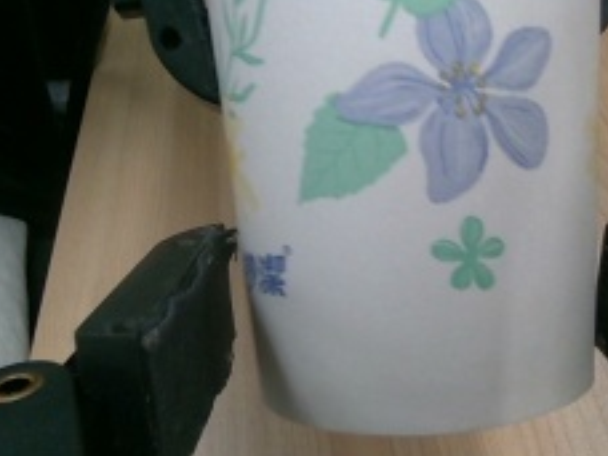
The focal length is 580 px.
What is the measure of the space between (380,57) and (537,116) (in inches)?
0.82

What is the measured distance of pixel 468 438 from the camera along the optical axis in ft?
0.57

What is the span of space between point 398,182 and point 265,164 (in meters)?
0.02

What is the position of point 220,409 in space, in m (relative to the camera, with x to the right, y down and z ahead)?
(-0.029, 0.063, 0.205)

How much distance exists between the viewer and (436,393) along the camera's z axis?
2.78 inches

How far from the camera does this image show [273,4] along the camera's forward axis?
2.82 inches

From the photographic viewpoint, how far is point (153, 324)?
7.0 centimetres

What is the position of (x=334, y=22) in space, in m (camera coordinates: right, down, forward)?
(0.004, -0.024, 0.069)

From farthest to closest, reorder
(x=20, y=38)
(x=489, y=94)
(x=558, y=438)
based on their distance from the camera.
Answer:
(x=20, y=38) → (x=558, y=438) → (x=489, y=94)

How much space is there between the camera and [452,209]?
0.07m

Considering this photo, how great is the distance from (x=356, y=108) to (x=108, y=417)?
47 mm

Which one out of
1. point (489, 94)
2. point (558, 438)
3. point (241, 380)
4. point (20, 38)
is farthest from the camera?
point (20, 38)

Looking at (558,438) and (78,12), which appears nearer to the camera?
(558,438)

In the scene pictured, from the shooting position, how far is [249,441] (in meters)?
0.20

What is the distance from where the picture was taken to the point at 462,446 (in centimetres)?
17.4

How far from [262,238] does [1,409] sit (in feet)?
0.11

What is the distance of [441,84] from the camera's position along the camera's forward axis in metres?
0.07

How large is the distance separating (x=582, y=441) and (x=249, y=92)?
15.1cm

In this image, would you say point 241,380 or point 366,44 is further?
point 241,380

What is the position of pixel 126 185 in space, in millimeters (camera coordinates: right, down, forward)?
(-85, -21, 292)

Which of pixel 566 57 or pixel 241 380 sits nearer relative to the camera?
pixel 566 57

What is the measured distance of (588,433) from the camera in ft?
0.55
